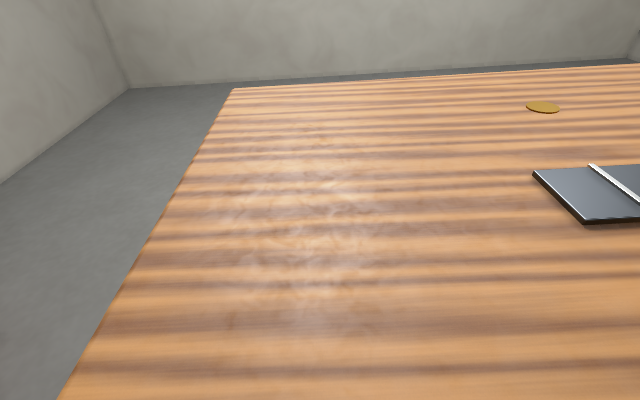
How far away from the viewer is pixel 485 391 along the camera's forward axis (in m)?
0.29

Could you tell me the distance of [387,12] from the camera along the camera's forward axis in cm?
345.2

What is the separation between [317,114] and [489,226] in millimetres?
498

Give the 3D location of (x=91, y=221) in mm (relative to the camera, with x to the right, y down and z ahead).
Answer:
(-1340, 126, 1865)

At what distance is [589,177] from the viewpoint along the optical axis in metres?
0.51

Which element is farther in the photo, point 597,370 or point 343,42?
point 343,42

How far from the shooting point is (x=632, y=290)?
360 mm

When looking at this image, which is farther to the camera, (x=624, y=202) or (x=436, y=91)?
(x=436, y=91)

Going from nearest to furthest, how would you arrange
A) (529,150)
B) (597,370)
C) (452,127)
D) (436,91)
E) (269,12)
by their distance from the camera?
1. (597,370)
2. (529,150)
3. (452,127)
4. (436,91)
5. (269,12)

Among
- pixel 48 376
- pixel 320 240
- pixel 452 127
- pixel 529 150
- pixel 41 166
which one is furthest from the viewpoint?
pixel 41 166

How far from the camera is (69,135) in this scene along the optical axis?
285.4 centimetres

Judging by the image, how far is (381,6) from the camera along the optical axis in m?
3.42

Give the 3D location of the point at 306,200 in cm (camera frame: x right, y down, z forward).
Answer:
(-2.2, 0.1, 52.4)

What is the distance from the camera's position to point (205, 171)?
61.3 centimetres

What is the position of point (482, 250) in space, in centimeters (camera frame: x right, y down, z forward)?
(21.4, 6.7, 41.9)

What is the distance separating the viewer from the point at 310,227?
0.47 metres

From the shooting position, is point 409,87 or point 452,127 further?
point 409,87

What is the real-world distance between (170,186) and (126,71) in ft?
8.24

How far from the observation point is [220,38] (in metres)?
3.56

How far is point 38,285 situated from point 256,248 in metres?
1.67

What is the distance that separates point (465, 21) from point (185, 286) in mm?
4164

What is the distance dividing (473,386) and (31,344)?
1668mm

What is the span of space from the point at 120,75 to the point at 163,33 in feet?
2.44
